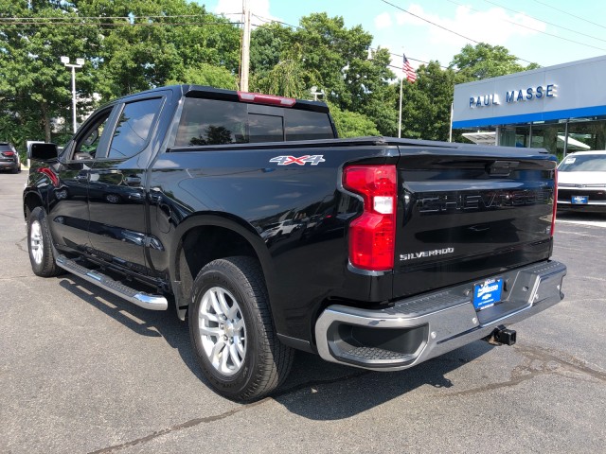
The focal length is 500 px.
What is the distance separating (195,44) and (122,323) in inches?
1672

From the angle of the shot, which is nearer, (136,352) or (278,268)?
(278,268)

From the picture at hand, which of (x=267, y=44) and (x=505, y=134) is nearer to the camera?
(x=505, y=134)

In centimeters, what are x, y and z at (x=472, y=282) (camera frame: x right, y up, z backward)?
(98, -32, -287)

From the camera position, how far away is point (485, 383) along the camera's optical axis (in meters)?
3.36

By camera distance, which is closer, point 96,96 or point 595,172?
point 595,172

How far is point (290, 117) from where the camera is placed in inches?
179

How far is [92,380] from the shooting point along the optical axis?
10.8 ft

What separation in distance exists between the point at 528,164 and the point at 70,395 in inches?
128

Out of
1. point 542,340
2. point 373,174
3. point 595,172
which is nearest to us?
point 373,174

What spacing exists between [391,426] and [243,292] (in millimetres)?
1126

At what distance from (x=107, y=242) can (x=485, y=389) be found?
319cm

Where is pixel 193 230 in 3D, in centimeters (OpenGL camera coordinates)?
(-73, -2, -332)

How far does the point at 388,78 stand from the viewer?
51.9m

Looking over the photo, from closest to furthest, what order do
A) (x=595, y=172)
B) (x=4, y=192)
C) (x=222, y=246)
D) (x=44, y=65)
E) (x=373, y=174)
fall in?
(x=373, y=174) < (x=222, y=246) < (x=595, y=172) < (x=4, y=192) < (x=44, y=65)

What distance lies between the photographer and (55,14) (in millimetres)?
33531

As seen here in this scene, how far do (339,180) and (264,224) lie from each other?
0.53m

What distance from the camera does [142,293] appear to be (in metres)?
3.73

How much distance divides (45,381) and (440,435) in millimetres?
2523

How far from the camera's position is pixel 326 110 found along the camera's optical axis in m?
4.95

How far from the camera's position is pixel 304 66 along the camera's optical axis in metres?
46.6

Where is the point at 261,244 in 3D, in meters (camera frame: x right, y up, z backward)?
(-0.23, -0.10, -2.72)

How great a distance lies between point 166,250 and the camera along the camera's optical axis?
3.51m
